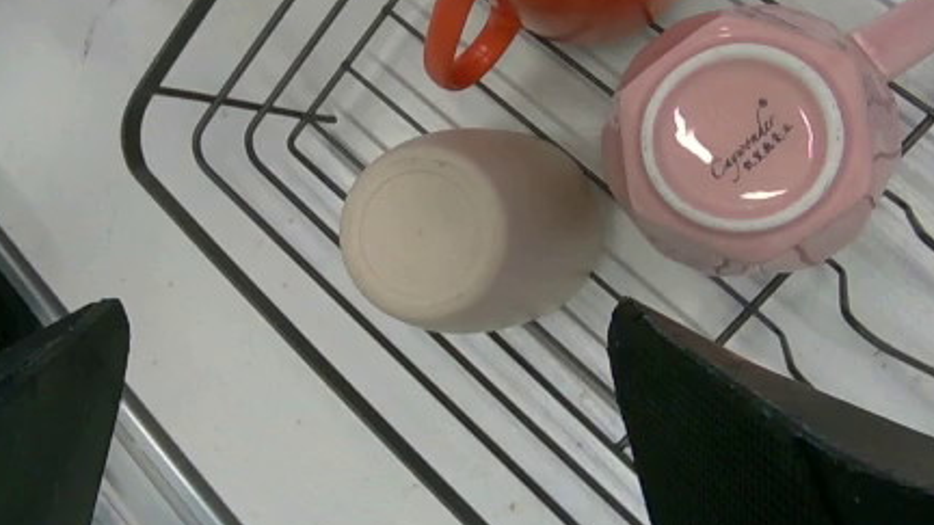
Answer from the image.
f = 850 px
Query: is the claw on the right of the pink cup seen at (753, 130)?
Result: No
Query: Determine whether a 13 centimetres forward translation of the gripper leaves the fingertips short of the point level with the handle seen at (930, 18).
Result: No
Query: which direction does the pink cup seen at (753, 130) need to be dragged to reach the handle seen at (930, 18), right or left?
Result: right
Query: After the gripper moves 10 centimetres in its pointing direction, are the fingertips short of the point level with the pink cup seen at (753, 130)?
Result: No
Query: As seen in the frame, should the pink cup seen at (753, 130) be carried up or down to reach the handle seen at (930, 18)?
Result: up
